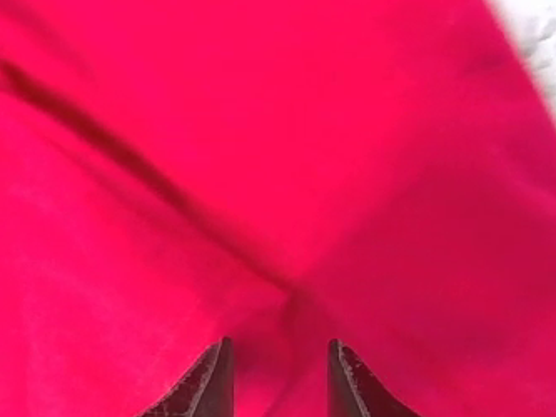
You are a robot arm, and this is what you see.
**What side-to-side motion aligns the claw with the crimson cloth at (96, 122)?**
Estimate: 4.3 cm to the left.

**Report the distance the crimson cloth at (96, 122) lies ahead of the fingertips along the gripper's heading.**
Around 4.7 cm forward.

